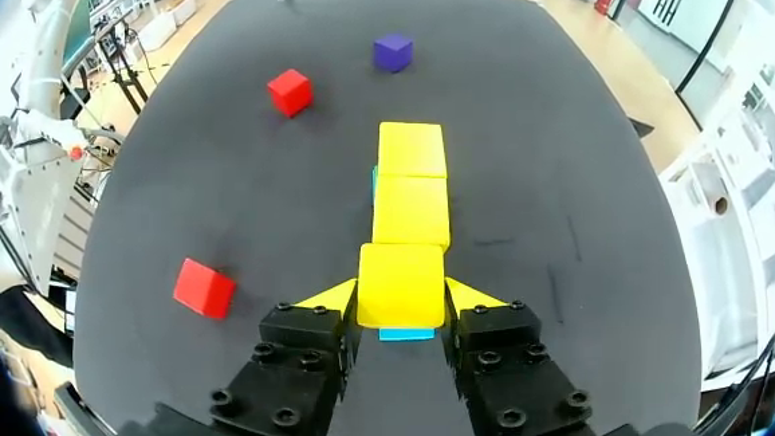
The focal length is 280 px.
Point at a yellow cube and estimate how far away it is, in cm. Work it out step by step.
Pixel: (400, 277)
Edge pixels: (358, 285), (443, 285)
Size in pixels = 443 - 358 = 85 px
Real size: about 2.9 cm
Depth = focal length * real size / size in pixels = 280 * 2.9 / 85 = 9.6 cm
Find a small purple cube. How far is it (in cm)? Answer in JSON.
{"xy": [394, 48], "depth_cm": 27.5}
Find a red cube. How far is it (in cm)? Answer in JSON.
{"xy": [204, 290], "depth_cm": 13.1}
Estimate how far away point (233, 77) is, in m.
0.281
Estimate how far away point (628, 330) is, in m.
0.158
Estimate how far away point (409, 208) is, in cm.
10.5
